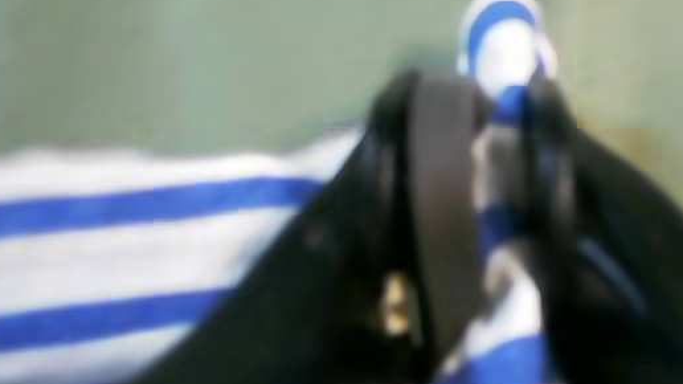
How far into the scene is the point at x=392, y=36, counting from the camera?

About 0.137 m.

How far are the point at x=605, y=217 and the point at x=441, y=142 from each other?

Roughly 0.028 m in a straight line.

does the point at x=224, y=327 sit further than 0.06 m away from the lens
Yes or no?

Yes

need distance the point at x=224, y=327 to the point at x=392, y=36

About 0.078 m apart.

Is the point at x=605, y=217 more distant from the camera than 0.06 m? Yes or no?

Yes

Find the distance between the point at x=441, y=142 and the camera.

I'd estimate 0.101 m.

